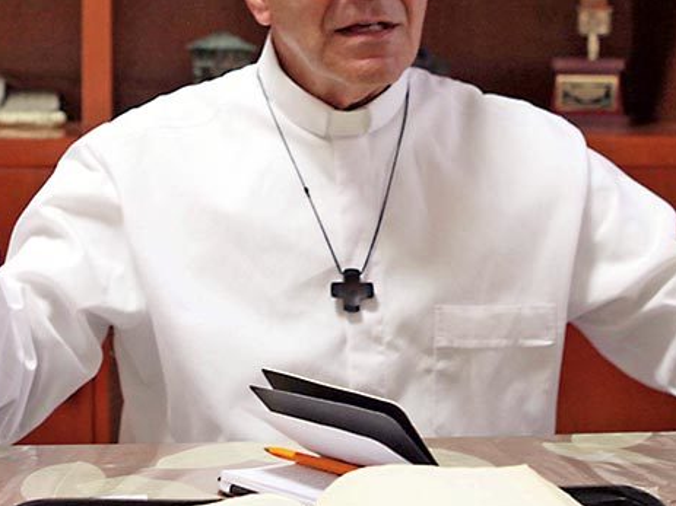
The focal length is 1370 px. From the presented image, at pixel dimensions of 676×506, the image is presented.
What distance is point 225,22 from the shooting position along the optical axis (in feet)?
8.87

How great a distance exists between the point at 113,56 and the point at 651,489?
155 centimetres

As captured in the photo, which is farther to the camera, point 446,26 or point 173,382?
point 446,26

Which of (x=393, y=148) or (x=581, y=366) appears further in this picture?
(x=581, y=366)

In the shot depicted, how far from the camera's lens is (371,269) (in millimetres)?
1753

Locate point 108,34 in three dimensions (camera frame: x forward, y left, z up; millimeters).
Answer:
(2322, 389, 372)

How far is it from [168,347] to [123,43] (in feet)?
3.74

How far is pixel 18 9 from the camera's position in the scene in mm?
2689

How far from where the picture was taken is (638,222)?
1.84 meters

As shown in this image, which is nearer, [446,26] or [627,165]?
[627,165]

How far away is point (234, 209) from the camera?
1776 millimetres

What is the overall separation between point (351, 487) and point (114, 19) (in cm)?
176

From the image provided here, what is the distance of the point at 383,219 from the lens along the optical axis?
179cm

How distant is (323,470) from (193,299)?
62 cm

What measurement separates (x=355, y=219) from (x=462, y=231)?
15 centimetres

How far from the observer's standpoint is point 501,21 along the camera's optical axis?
108 inches

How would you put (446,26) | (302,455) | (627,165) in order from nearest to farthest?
(302,455) → (627,165) → (446,26)

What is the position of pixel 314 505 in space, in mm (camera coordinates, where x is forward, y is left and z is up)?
(1016, 17, -185)

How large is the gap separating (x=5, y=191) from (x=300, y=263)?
2.44 feet

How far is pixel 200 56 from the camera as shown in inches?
99.2

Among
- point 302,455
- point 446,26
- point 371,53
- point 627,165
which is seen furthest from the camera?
point 446,26

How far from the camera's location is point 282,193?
1781 millimetres

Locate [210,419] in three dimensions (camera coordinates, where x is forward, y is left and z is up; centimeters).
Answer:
(170, 16, -20)
